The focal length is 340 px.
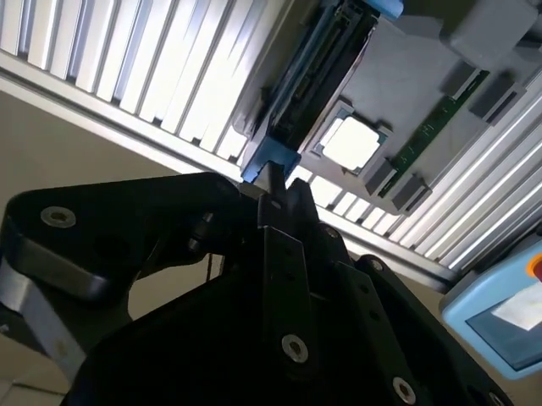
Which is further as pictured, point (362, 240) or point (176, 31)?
point (362, 240)

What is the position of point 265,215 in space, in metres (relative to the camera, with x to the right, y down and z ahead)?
(-0.001, 0.005, 0.111)

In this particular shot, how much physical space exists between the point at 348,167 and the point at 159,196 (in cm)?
25.2

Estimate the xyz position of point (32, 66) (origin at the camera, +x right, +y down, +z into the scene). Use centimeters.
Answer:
(-21.3, -12.2, 29.9)

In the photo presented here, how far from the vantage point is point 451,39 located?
0.486 ft

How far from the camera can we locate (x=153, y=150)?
1.106 feet

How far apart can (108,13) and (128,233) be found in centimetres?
27.4

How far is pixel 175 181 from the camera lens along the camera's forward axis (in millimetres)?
103

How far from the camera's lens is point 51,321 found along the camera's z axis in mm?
64

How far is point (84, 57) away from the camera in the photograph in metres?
0.293

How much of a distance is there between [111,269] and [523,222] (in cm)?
44.4

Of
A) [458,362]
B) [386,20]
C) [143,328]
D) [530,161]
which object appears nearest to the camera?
[143,328]

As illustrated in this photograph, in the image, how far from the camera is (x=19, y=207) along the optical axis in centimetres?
6.9

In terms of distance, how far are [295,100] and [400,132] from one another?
7.55 inches

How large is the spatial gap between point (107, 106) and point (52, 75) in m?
0.053

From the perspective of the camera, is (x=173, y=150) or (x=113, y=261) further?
(x=173, y=150)

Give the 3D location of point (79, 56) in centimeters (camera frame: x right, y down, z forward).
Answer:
(-16.8, -12.8, 29.3)

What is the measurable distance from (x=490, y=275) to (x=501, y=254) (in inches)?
1.92

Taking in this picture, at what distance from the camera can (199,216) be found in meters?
0.102

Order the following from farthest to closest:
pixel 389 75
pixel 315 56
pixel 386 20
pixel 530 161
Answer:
pixel 530 161 → pixel 389 75 → pixel 386 20 → pixel 315 56

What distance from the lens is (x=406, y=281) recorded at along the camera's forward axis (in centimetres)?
43.4

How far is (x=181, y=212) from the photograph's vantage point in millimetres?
96
